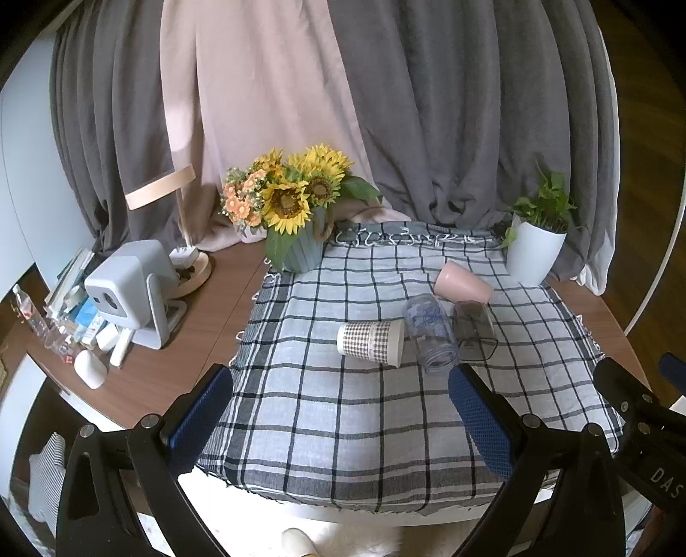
- What distance is the checked cloth at 365,429 from the camera at?
- 32 cm
- Out of the point at 421,486 and the sunflower bouquet at 296,193, which is closer in?
- The point at 421,486
- When you look at this photo, can you tell me which of the two, the point at 331,478 or the point at 341,67, is positioned farther away from the camera that took it?
- The point at 341,67
- Distance from the sunflower bouquet at 296,193 to the potted plant at 536,244?
- 50 cm
- what's the real distance the point at 341,67 to the checked cloth at 365,429
- 75 cm
- depth of the point at 425,290 relative to the point at 176,489, how much more
- 49 cm
